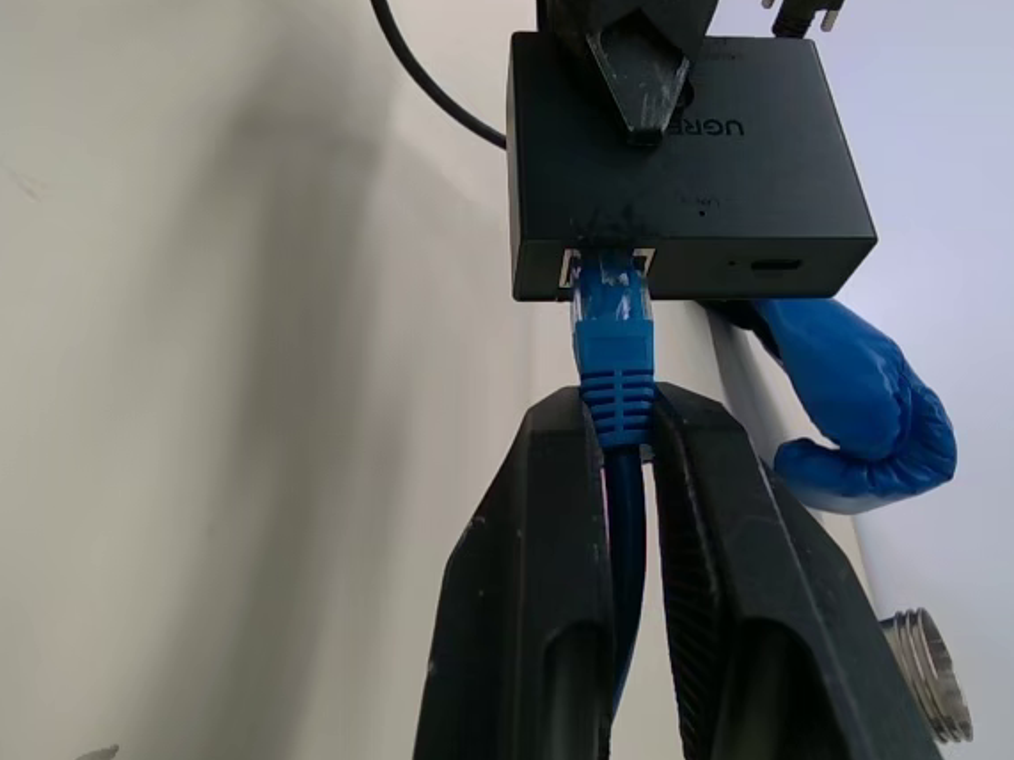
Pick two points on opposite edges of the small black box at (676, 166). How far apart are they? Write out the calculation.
Actual size: about 5.7 cm
Edge pixels: (510, 166), (853, 166)
Size in pixels = 853 - 510 = 343 px
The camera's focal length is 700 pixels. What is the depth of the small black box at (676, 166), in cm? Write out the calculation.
Distance = focal length * actual size / size in pixels = 700 * 5.7 / 343 = 11.6 cm
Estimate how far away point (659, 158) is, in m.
0.116
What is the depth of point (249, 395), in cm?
16.9
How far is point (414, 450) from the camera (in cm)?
20.9
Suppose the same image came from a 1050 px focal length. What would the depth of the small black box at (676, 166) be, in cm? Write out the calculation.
Distance = focal length * actual size / size in pixels = 1050 * 5.7 / 343 = 17.4 cm
